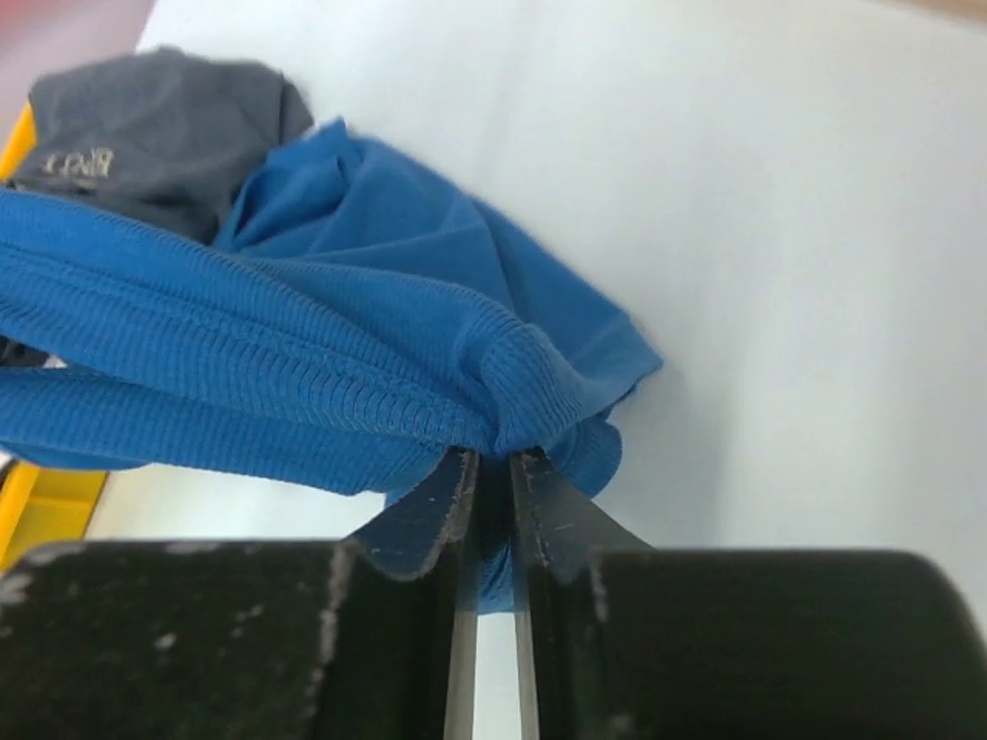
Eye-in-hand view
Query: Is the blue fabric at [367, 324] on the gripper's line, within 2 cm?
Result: no
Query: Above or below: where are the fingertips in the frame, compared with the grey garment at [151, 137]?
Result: below
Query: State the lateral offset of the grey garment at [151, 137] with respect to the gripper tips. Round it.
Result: left by 23 cm
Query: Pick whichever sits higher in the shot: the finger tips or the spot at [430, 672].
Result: the finger tips
